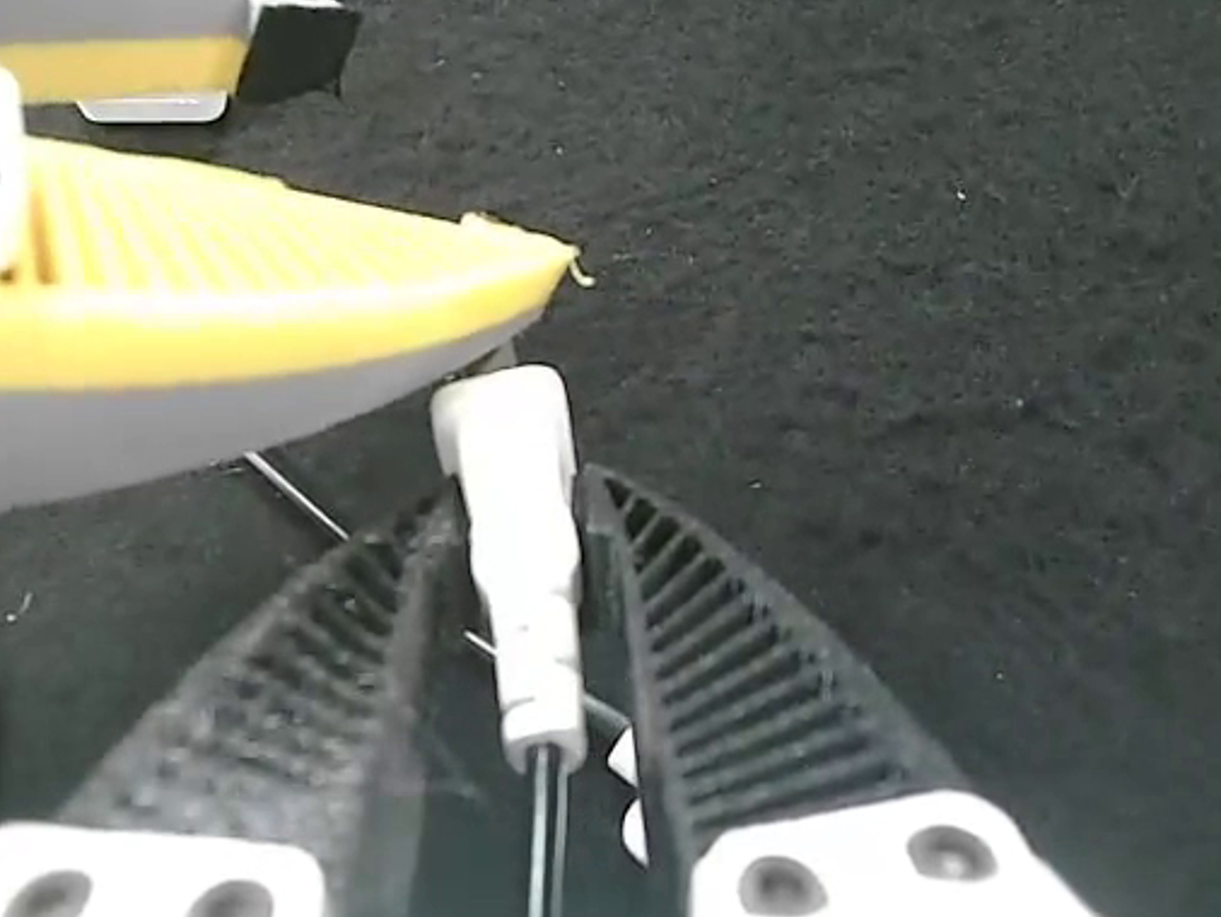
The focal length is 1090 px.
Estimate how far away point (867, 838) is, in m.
0.076
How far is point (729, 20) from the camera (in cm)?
24.8
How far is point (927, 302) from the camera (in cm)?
21.4
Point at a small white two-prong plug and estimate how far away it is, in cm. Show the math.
Pixel: (517, 520)
Edge pixels: (493, 373), (555, 747)
Apparent size = sqrt((555 - 493)^2 + (747 - 373)^2) = 379 px
Actual size: about 4.0 cm
Distance = focal length * actual size / apparent size = 1090 * 4.0 / 379 = 11.5 cm
